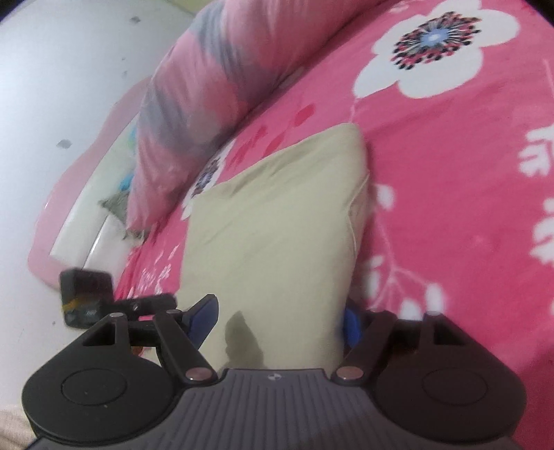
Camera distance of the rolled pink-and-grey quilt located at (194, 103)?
55.5 cm.
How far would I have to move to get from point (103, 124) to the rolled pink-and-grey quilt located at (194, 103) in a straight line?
99.2 cm.
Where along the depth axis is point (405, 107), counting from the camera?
18.8 cm.
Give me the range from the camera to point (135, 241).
102.5 cm.
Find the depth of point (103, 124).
112.0 cm.
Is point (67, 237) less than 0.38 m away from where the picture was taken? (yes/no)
No.
